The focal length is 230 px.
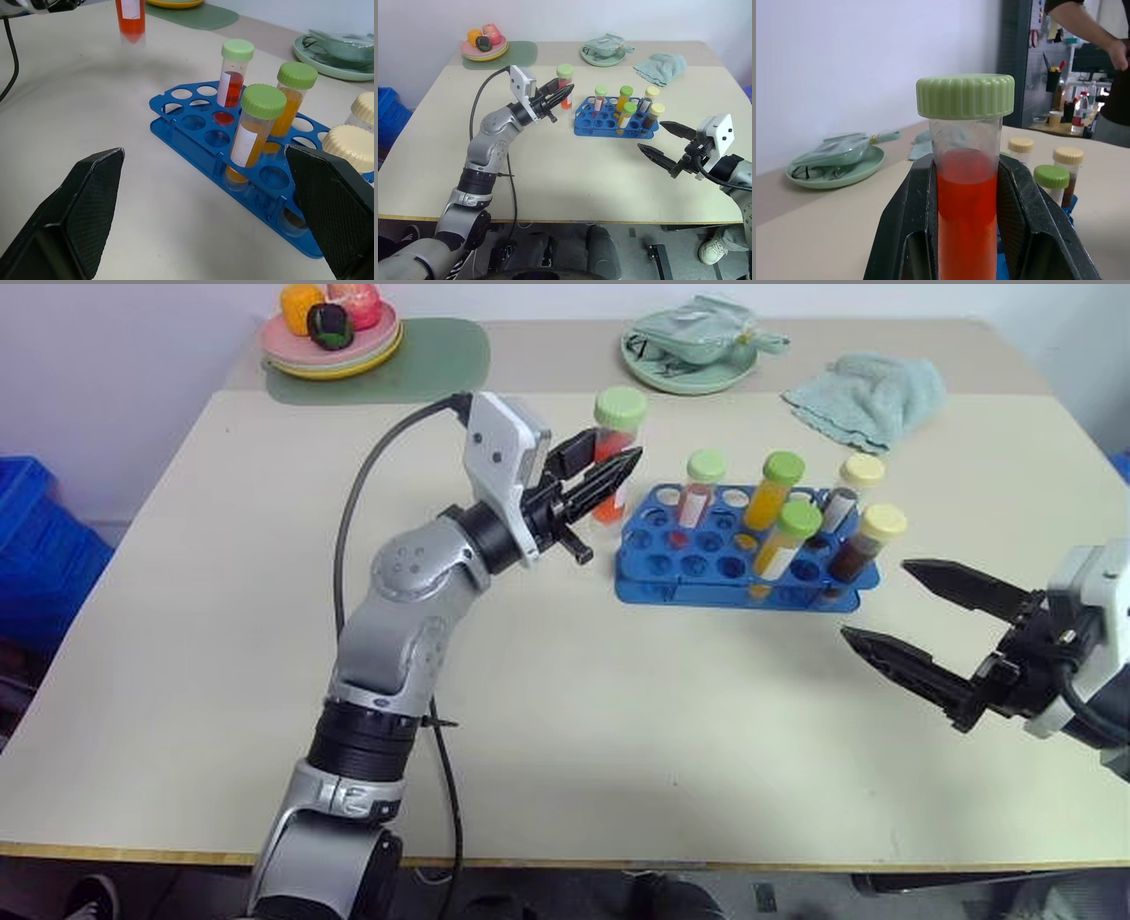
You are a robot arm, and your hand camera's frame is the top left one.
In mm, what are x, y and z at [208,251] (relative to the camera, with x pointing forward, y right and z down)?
(211, 24, 102)

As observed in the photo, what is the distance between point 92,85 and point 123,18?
0.578ft

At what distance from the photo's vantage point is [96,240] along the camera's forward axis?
0.231ft

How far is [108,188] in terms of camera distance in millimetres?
81

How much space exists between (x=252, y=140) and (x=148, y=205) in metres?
0.12

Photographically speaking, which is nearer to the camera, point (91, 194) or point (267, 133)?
point (91, 194)

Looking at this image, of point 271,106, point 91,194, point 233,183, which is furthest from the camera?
point 233,183

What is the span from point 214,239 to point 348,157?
13.5 centimetres

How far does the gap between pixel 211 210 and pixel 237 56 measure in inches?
6.41

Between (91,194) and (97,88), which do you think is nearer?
(91,194)

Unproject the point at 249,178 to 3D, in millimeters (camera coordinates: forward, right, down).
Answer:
(215, 62, 35)

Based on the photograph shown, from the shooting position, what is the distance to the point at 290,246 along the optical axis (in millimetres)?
219

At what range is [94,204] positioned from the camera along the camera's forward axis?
0.229 ft

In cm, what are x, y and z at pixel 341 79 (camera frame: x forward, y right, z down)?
(44.6, 31.2, -12.1)

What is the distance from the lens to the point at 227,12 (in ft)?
2.37

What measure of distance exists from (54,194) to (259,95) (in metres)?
0.15

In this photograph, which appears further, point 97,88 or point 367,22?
point 367,22

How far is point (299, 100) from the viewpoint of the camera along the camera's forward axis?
22.0 cm

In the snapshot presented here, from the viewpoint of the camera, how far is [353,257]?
0.06 meters

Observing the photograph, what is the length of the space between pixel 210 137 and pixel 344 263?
0.20m

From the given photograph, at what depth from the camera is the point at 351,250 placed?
0.202 ft

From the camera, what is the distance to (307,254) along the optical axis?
0.21 m

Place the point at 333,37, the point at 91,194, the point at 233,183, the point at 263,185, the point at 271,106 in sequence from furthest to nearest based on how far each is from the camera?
the point at 333,37
the point at 233,183
the point at 263,185
the point at 271,106
the point at 91,194
